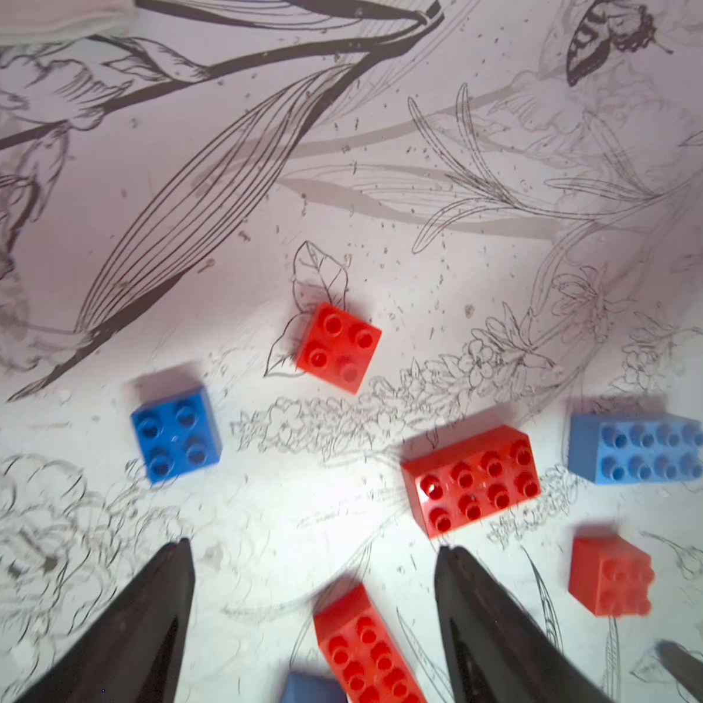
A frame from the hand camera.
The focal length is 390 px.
Operator: Moving forward 3 cm along where it's aimed, does the hand stay short of the long red brick located at x=365, y=645?
a. No b. Yes
Robot: b.
Operator: On which side, left or right, of the fingers is the long red brick located at x=365, y=645?
a. left b. right
Robot: b.
Operator: Is the long red brick located at x=365, y=645 higher or lower than the gripper's aim point in the wrist camera, and by what distance?
a. 12.2 cm down b. 12.2 cm up
Robot: a.
